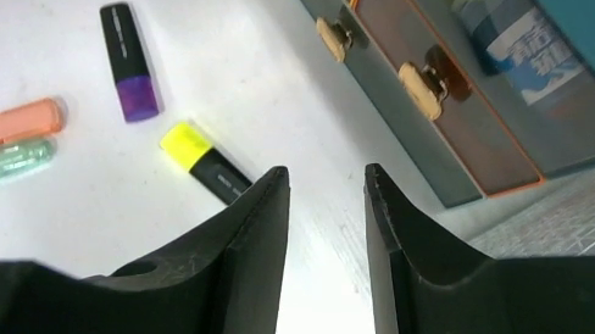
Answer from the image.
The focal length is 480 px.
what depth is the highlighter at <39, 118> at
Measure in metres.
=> 0.364 metres.
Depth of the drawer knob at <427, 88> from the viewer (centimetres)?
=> 28.8 centimetres.
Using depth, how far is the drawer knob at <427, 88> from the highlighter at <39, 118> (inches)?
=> 11.5 inches.
